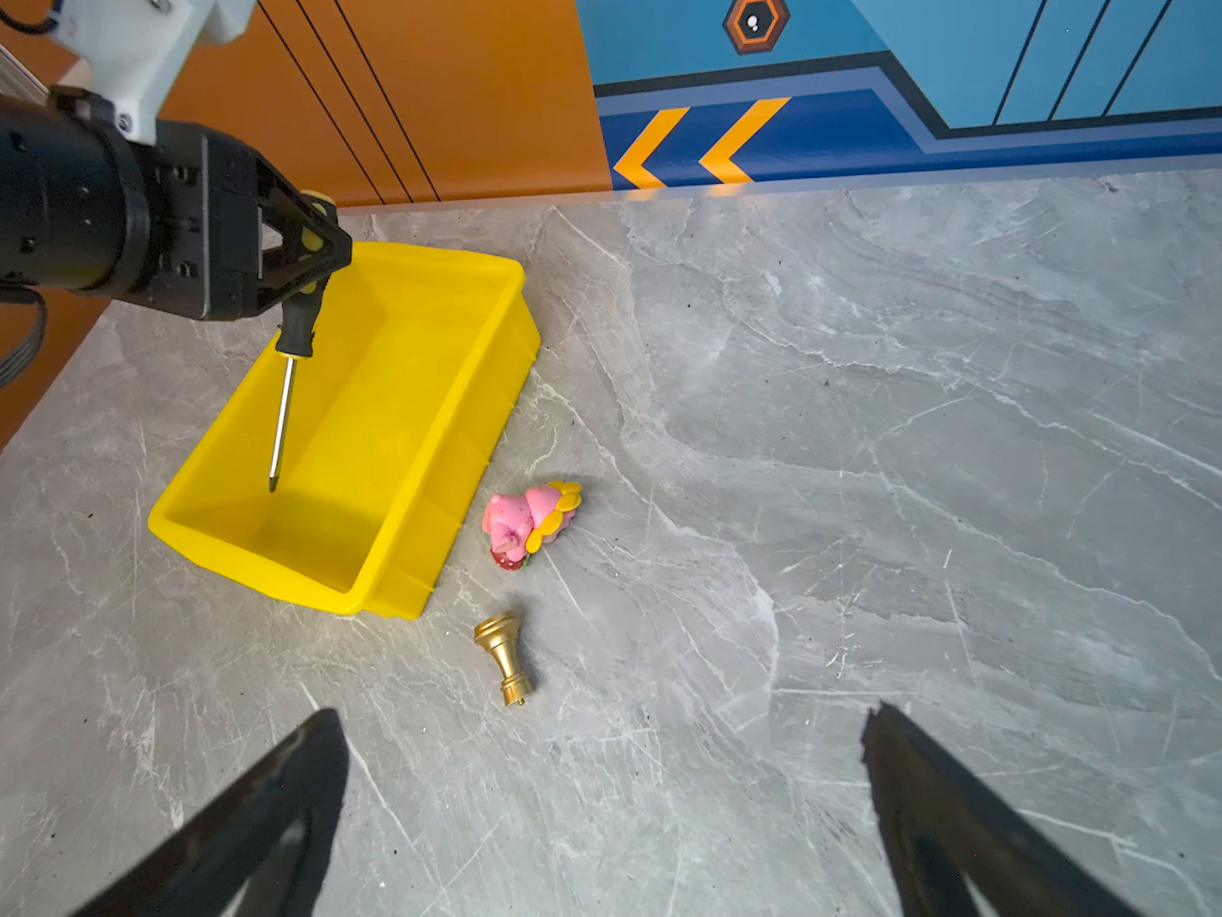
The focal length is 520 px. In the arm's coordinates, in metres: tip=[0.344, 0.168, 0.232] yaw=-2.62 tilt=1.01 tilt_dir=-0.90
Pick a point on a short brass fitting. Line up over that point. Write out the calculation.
Short brass fitting: pixel (494, 633)
Where the gripper would land: (692, 751)
Gap right in the picture ≈ -0.108 m
Gap up in the picture ≈ 0.057 m
Picture right, in the arm's axes = (cos(yaw), sin(yaw)) = (cos(-2.62), sin(-2.62)) = (-0.867, -0.498)
Picture up, in the arm's axes = (-sin(yaw), cos(yaw)) = (0.498, -0.867)
Move = gap right · picture right + gap up · picture up = -0.108 · (-0.867, -0.498) + 0.057 · (0.498, -0.867) = (0.122, 0.004) m
Goal = tip + move = (0.344, 0.168) + (0.122, 0.004) = (0.466, 0.172) m
Distance to move = √(0.122² + 0.004²) = 0.122 m
Lined up to begin with (within 0.02 m)? 0.122 ≥ 0.02, so no
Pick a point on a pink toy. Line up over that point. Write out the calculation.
Pink toy: pixel (546, 506)
Where the gripper would land: (692, 751)
Gap right in the picture ≈ -0.076 m
Gap up in the picture ≈ 0.126 m
Picture right, in the arm's axes = (cos(yaw), sin(yaw)) = (cos(-2.62), sin(-2.62)) = (-0.867, -0.498)
Picture up, in the arm's axes = (-sin(yaw), cos(yaw)) = (0.498, -0.867)
Move = gap right · picture right + gap up · picture up = -0.076 · (-0.867, -0.498) + 0.126 · (0.498, -0.867) = (0.129, -0.071) m
Goal = tip + move = (0.344, 0.168) + (0.129, -0.071) = (0.473, 0.097) m
Distance to move = √(0.129² + (-0.071)²) = 0.147 m
Lined up to begin with (within 0.02 m)? 0.147 ≥ 0.02, so no
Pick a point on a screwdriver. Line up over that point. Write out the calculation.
Screwdriver: pixel (303, 306)
Where the gripper would land: (692, 751)
Gap right in the picture ≈ -0.178 m
Gap up in the picture ≈ 0.194 m
Picture right, in the arm's axes = (cos(yaw), sin(yaw)) = (cos(-2.62), sin(-2.62)) = (-0.867, -0.498)
Picture up, in the arm's axes = (-sin(yaw), cos(yaw)) = (0.498, -0.867)
Move = gap right · picture right + gap up · picture up = -0.178 · (-0.867, -0.498) + 0.194 · (0.498, -0.867) = (0.251, -0.080) m
Goal = tip + move = (0.344, 0.168) + (0.251, -0.080) = (0.595, 0.088) m
Distance to move = √(0.251² + (-0.080)²) = 0.263 m
Lined up to begin with (within 0.02 m)? 0.263 ≥ 0.02, so no
